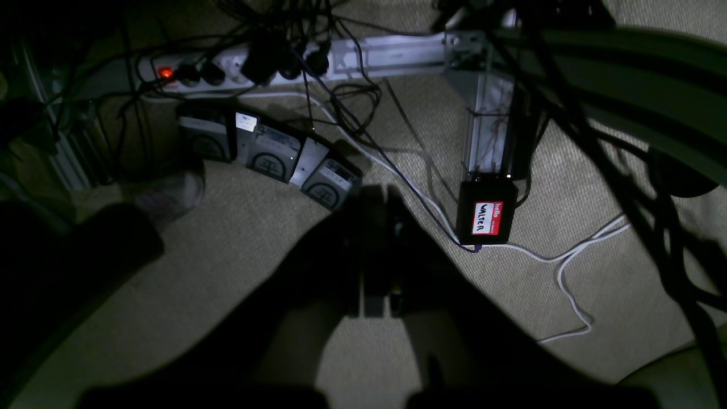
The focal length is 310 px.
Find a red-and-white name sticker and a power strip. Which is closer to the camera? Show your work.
Red-and-white name sticker: at (487, 218), depth ≈ 58.5 cm
Power strip: at (227, 70), depth ≈ 49.5 cm
Compare the depths: 49.5 < 58.5
Answer: power strip
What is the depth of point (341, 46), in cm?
49.1
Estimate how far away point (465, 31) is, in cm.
45.3
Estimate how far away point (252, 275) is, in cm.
82.1
